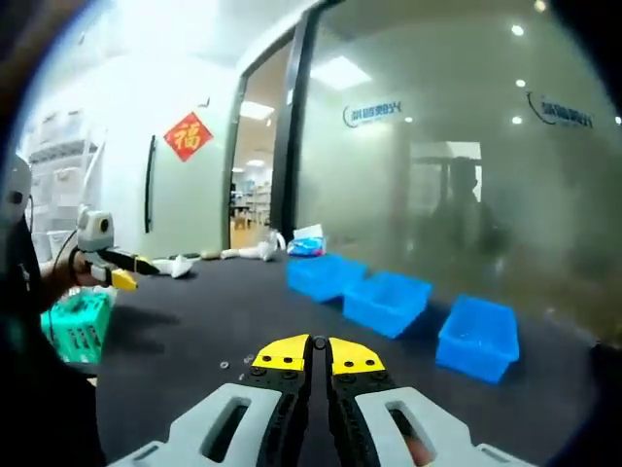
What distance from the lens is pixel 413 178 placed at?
52.3 cm

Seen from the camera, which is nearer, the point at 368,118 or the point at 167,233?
the point at 368,118

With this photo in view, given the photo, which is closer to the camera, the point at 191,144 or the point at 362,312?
the point at 362,312

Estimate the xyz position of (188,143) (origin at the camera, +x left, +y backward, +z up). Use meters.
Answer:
(1.104, -1.318, 0.805)

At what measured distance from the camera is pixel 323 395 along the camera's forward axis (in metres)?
0.173

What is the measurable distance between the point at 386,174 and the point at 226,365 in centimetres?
61.4

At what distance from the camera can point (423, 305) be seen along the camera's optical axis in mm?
344

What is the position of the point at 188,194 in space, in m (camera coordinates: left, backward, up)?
(1.096, -1.421, 0.380)

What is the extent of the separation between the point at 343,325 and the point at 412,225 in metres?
0.364

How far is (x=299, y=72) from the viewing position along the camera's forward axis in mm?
805

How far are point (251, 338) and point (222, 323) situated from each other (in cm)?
6.2

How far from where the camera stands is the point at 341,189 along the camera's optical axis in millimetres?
730

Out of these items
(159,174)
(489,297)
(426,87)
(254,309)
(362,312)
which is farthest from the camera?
(159,174)

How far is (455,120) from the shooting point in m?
0.397

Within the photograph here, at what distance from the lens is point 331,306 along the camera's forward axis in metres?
0.383

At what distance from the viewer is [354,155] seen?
26.39 inches

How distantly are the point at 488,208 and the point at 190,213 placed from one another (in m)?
1.855
